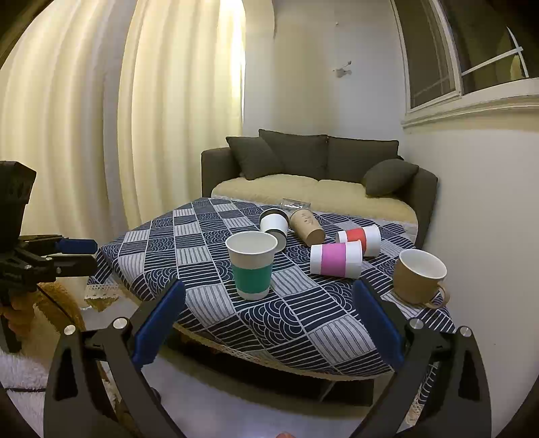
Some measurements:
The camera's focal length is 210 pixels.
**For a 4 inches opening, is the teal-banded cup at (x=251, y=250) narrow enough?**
yes

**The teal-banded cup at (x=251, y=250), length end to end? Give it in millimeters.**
about 108 millimeters

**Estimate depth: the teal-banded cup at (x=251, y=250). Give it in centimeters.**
about 30.0 centimeters

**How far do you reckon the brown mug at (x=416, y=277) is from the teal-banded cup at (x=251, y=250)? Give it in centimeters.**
about 26.5 centimeters

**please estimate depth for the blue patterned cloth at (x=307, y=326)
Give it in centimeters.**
about 26.3 centimeters

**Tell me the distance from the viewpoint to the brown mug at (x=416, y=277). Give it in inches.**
about 10.1 inches

